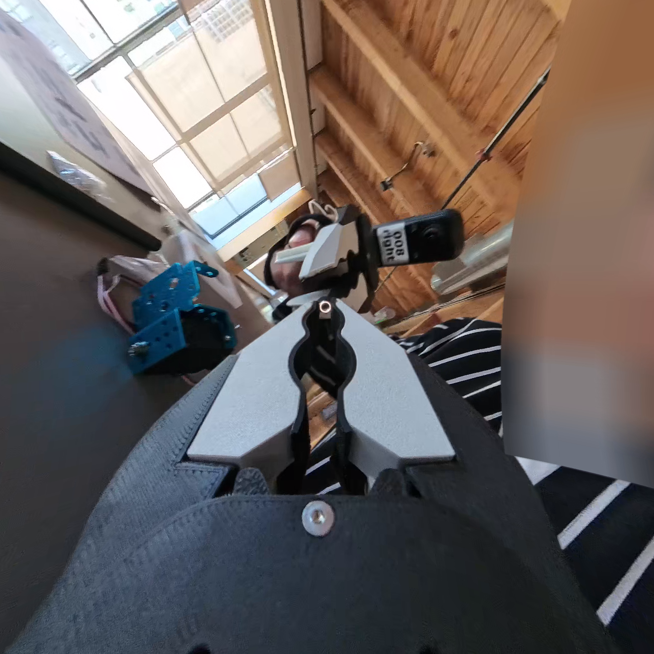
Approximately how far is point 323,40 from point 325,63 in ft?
0.94

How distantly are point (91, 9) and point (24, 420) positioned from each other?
425.7cm

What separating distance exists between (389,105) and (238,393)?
434.2cm

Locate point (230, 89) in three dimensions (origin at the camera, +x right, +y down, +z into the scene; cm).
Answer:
(-130.7, -321.5, 371.3)

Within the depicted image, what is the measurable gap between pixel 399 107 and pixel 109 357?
4.19m

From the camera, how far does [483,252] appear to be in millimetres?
2511

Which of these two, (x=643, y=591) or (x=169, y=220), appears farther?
(x=169, y=220)

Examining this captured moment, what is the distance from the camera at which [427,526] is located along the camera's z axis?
0.160 feet

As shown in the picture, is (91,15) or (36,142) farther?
(91,15)

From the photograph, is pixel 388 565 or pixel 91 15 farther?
pixel 91 15

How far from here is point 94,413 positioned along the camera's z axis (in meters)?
0.12

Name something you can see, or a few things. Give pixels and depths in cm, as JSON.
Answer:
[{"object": "dark table", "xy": [53, 283], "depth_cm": 15.0}]

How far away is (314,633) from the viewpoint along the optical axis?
3.8 cm

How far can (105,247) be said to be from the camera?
224mm

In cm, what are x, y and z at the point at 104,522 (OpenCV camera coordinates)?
(-4.3, 3.8, 5.3)

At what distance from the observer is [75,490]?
9.7cm

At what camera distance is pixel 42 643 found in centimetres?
4.0

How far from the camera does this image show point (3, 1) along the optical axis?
2201 mm
